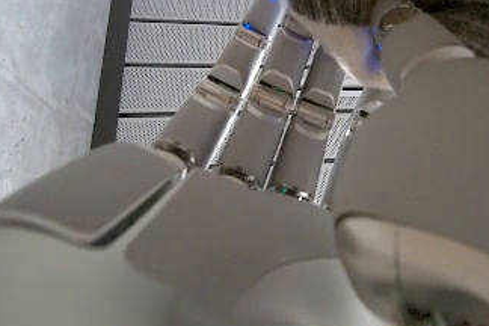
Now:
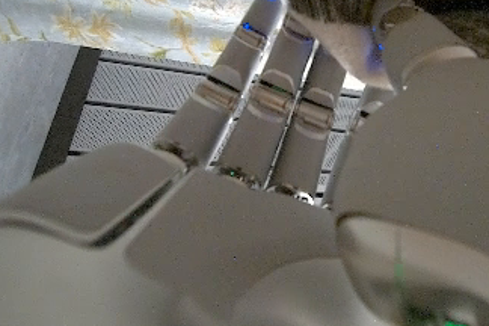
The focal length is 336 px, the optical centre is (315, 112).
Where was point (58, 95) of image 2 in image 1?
[105, 15]
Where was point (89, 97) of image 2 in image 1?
[132, 15]
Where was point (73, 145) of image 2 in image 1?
[126, 58]
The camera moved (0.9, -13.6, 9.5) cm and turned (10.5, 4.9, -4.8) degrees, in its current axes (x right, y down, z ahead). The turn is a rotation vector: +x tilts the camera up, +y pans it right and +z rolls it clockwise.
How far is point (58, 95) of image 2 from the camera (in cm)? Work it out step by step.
In image 1: (105, 15)
Lens distortion: small, but non-square pixels can throw off triangulation
Depth by eye ≈ 125.0 cm
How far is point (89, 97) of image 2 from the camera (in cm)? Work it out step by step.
In image 1: (132, 15)
Lens distortion: small, but non-square pixels can throw off triangulation
Depth by eye ≈ 131.7 cm
